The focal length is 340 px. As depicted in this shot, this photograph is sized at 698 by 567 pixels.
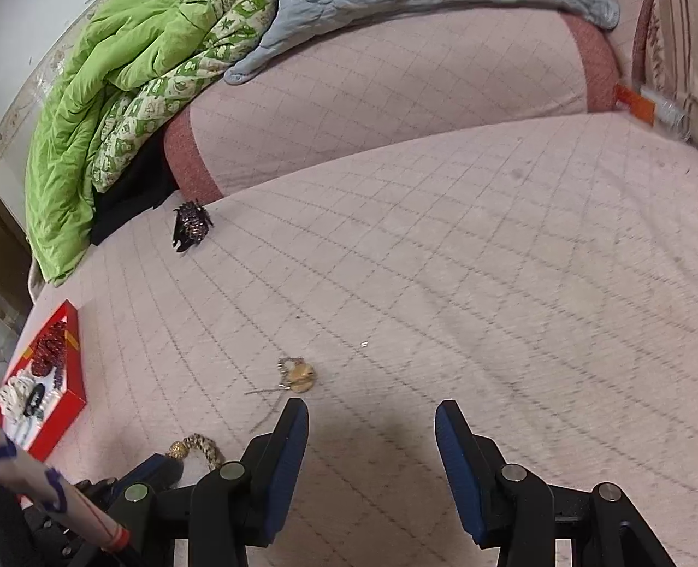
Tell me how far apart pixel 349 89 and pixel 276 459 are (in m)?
0.47

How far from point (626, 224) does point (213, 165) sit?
1.823ft

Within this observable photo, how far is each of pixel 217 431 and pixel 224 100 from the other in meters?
0.47

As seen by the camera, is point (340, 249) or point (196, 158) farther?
point (196, 158)

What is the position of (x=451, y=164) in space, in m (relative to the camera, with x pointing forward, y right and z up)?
(0.351, 0.113, 0.137)

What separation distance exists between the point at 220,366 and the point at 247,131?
37.3 centimetres

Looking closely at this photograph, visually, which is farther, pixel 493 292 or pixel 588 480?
pixel 493 292

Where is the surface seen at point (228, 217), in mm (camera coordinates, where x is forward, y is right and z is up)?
(435, -165, 93)

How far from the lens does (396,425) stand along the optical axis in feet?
0.58

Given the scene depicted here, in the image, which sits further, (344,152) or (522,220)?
(344,152)

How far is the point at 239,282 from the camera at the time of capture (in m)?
0.32

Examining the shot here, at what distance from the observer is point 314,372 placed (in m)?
0.22

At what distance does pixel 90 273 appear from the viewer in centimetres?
49.3

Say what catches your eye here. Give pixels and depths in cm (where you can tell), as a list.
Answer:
- scrunchie (201, 445): 20.1 cm
- tray (65, 408)
- pendant (299, 374): 21.6 cm

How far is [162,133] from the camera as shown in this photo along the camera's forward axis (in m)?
0.50

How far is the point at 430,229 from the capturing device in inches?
11.11

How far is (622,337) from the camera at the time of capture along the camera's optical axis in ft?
0.52

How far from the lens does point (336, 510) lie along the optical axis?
15.1cm
